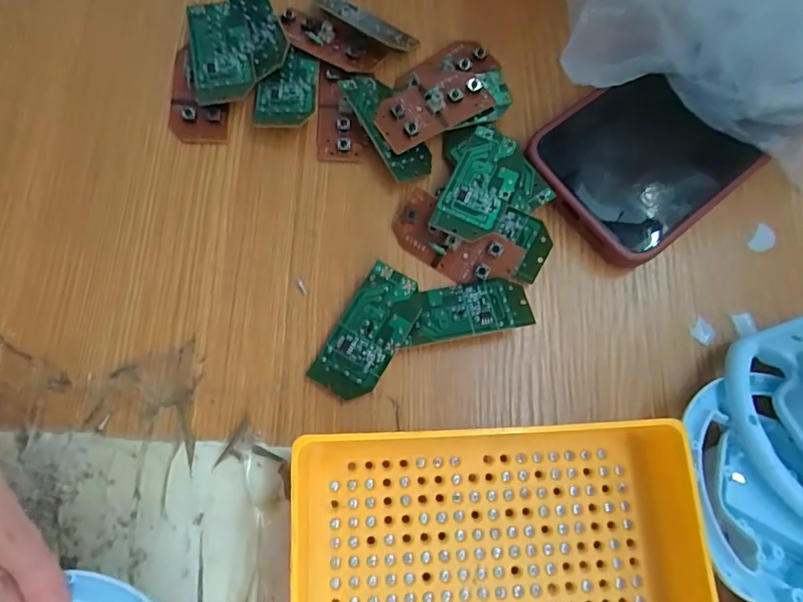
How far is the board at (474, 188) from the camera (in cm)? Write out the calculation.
Opposite edges: (508, 138), (453, 236)
True size ≈ 5.3 cm
Apparent size = √((508 − 453)² + (236 − 138)²) = 112 px
Focal length ≈ 500 px
Depth = focal length × true size / apparent size = 500 × 5.3 / 112 = 23.7 cm
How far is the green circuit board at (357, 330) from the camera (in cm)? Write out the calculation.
Opposite edges: (406, 275), (332, 393)
True size ≈ 6.2 cm
Apparent size = √((406 − 332)² + (393 − 275)²) = 139 px
Depth = focal length × true size / apparent size = 500 × 6.2 / 139 = 22.3 cm
